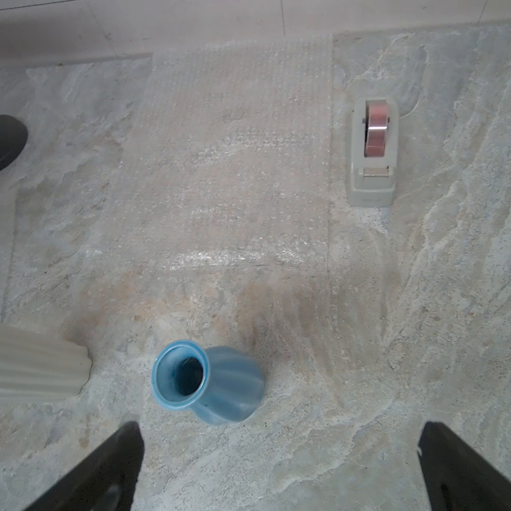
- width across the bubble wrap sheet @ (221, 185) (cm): 30.8
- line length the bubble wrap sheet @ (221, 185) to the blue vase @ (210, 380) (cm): 26.6
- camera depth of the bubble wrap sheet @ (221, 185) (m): 0.388
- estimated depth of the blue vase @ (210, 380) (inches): 7.4
